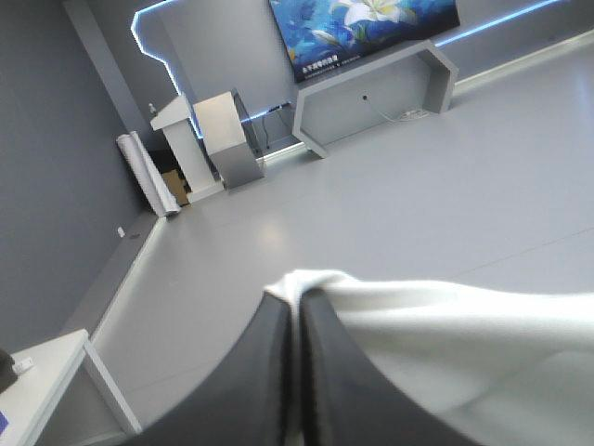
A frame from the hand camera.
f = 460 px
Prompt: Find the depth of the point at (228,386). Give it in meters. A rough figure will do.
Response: 0.07 meters

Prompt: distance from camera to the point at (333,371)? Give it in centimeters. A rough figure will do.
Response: 8 centimeters

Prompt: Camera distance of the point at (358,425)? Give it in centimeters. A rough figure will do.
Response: 6 centimeters

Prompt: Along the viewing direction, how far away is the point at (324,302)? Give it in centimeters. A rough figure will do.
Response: 11 centimeters

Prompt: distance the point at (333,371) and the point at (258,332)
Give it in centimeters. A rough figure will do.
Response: 2 centimeters

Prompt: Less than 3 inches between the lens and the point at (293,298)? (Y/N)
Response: N

